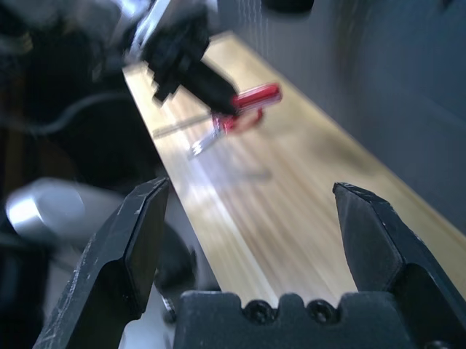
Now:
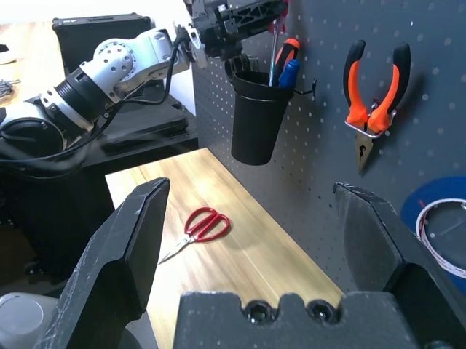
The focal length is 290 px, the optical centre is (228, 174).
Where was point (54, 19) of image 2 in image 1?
out of view
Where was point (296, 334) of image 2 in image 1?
on the gripper
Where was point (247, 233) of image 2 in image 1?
[282, 119]
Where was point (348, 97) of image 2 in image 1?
out of view
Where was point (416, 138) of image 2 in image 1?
out of view
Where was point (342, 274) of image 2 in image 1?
[395, 154]
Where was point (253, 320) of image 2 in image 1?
on the gripper
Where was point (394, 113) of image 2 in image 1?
out of view
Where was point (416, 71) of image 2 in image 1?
out of view
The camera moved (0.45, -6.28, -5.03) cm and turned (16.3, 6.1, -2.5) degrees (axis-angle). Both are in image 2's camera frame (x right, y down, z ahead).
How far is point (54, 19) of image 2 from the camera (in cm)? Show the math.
Match in image 1: out of view, so can't triangulate
Depth ≈ 136.0 cm
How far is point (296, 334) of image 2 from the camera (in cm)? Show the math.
Match in image 1: it moves with the camera, so can't triangulate
Depth ≈ 5.4 cm
